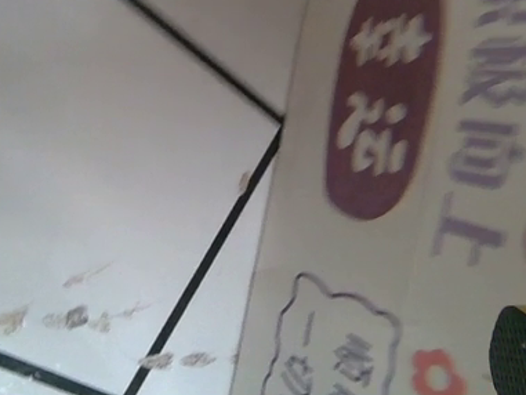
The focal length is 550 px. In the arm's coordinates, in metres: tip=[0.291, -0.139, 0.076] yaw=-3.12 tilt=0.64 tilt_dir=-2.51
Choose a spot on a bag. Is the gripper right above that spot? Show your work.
Bag: pixel (471, 142)
Where the gripper would land: (99, 231)
Offset right in the picture ≈ 0.066 m
Offset up in the picture ≈ 0.028 m
Picture right, in the arm's axes = (cos(yaw), sin(yaw)) = (cos(-3.12), sin(-3.12)) = (-1.000, -0.022)
Picture up, in the arm's axes = (-sin(yaw), cos(yaw)) = (0.022, -1.000)
Move = offset right * picture right + offset up * picture up = 0.066 * (-1.000, -0.022) + 0.028 * (0.022, -1.000) = (-0.065, -0.029) m
Goal = tip + move = (0.291, -0.139) + (-0.065, -0.029) = (0.226, -0.168) m
Distance to move = sqrt((-0.065)^2 + (-0.029)^2) = 0.071 m
Lined up (within 0.02 m)? 0.071 >= 0.02, so no
